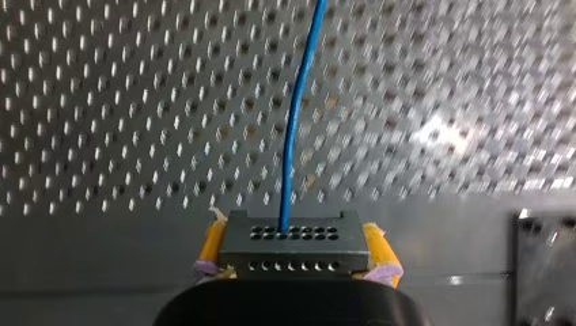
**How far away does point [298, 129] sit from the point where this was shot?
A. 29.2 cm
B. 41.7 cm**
A

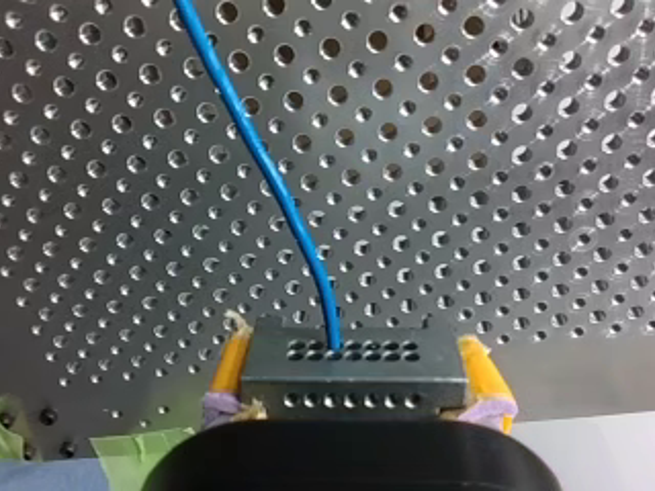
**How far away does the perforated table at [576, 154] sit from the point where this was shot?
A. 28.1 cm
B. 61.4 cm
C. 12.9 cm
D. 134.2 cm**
A

